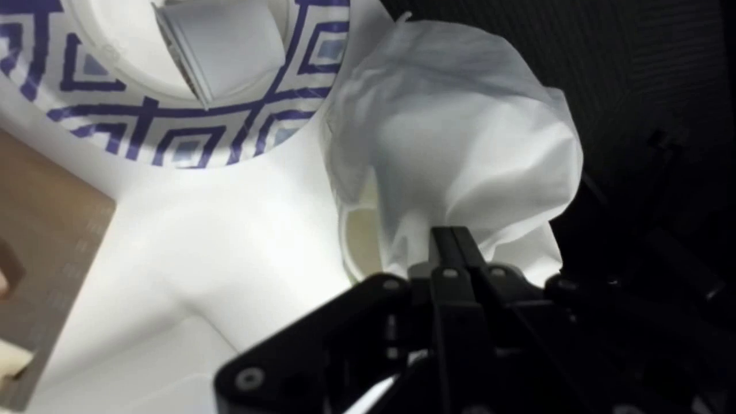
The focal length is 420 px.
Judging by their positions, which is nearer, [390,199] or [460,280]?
[460,280]

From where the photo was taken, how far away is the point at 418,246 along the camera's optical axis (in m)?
0.169

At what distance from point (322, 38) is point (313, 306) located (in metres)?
0.195

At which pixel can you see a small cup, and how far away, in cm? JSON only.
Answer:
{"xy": [236, 49], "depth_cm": 18.8}

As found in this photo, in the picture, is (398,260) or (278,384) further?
(398,260)

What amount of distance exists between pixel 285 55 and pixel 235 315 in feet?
0.600

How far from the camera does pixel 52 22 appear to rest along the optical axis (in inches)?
7.24

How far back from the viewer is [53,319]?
0.497 feet

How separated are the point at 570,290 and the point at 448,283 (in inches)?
1.31

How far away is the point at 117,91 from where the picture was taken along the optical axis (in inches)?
8.08

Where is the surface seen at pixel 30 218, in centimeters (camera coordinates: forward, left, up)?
(17.9, 14.4, -0.4)

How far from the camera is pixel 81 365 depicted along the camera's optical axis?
11.08 inches

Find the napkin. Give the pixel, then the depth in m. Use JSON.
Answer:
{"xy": [460, 126], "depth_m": 0.163}

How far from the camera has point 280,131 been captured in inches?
8.42

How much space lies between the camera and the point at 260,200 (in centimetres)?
26.6

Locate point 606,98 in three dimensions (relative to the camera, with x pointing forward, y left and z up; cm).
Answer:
(130.9, -73.1, 34.0)

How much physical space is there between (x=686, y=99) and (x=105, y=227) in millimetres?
1732

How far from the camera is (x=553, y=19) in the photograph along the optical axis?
1.141m

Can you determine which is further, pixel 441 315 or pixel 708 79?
pixel 708 79
